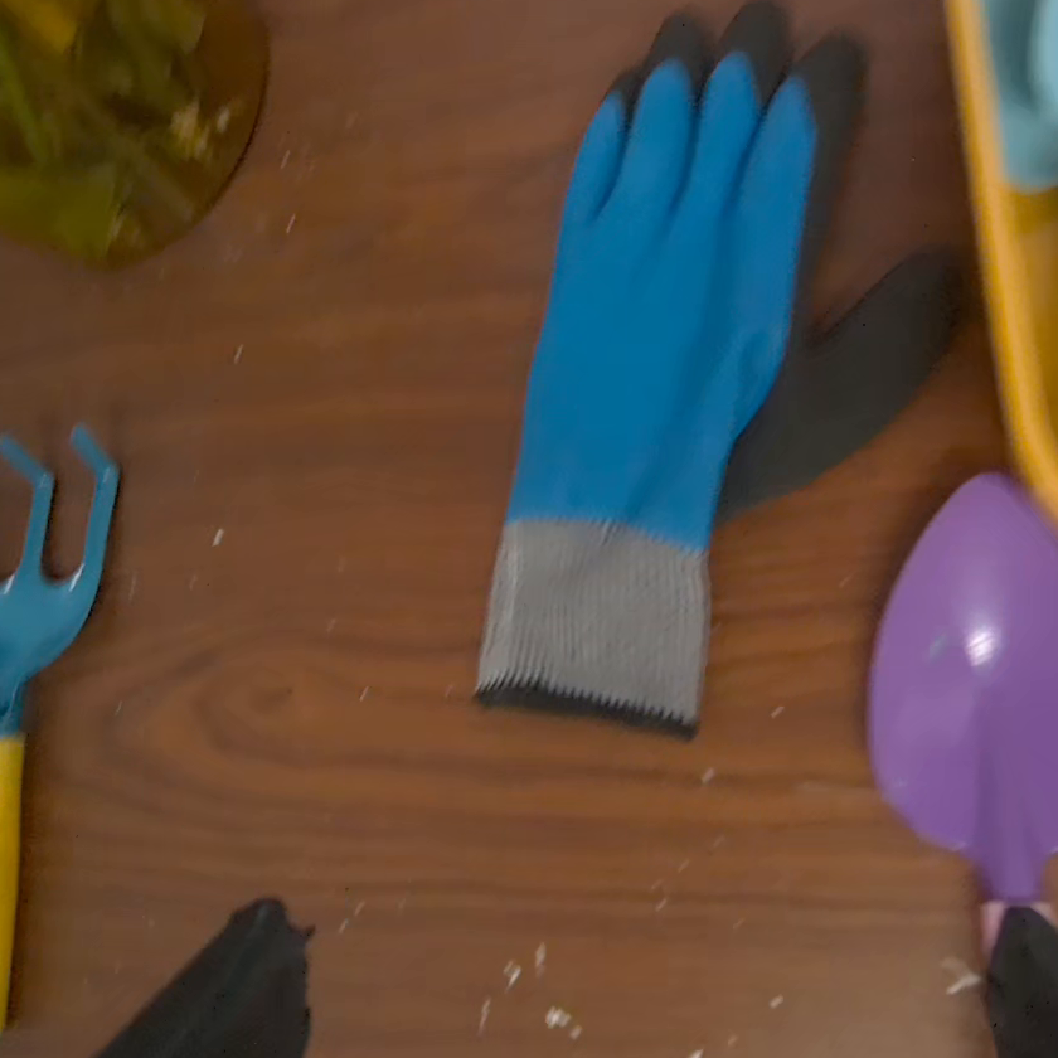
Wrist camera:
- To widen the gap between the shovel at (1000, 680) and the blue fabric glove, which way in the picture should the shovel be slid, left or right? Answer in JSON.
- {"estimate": "right"}
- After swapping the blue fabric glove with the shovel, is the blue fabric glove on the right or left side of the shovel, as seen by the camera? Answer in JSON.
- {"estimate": "right"}
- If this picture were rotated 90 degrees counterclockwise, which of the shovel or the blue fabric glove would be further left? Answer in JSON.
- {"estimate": "the blue fabric glove"}
